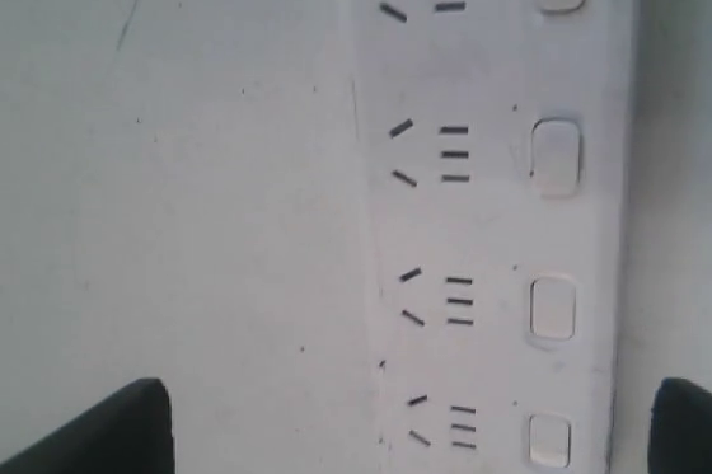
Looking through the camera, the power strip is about 6 inches away.
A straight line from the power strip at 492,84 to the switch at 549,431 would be 4 inches long.
